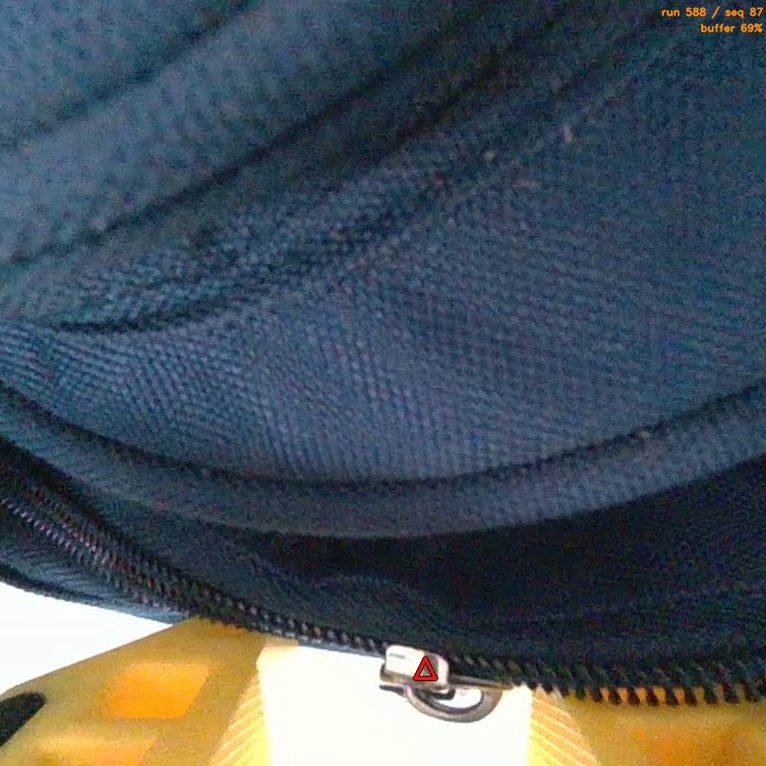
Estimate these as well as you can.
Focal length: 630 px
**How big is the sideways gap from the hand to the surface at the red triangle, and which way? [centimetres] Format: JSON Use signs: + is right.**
{"right_cm": 0.3}

